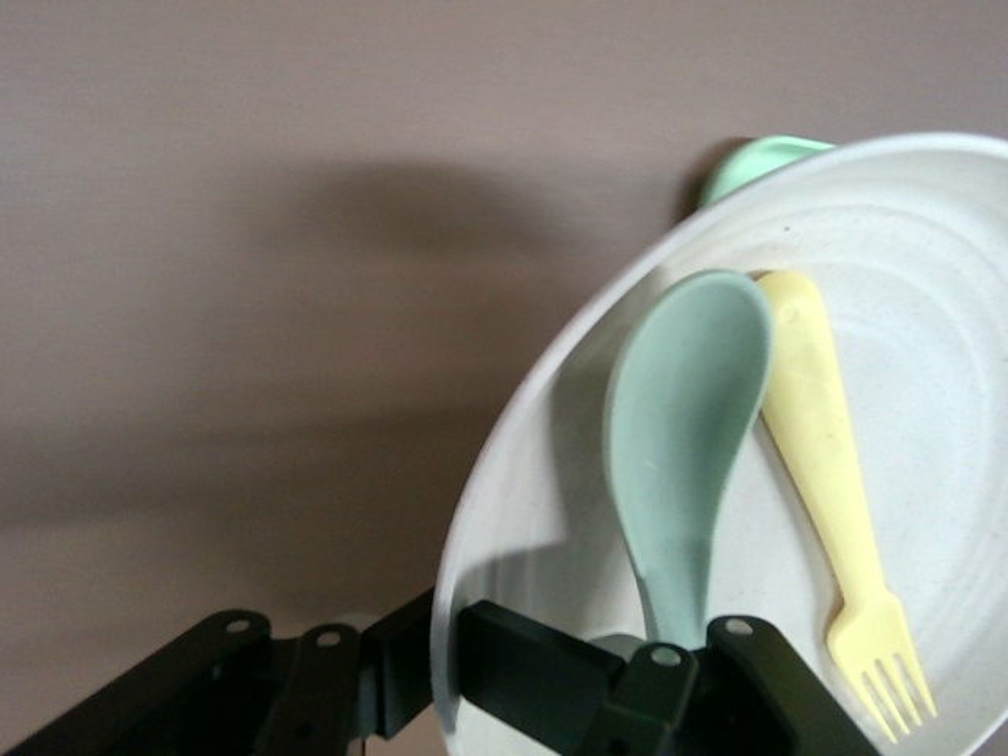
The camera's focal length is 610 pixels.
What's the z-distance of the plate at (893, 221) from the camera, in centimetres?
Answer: 13.7
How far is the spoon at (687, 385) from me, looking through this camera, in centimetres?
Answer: 13.1
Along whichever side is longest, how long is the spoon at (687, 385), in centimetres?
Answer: 6.8
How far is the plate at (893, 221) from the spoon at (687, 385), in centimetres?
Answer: 6.2
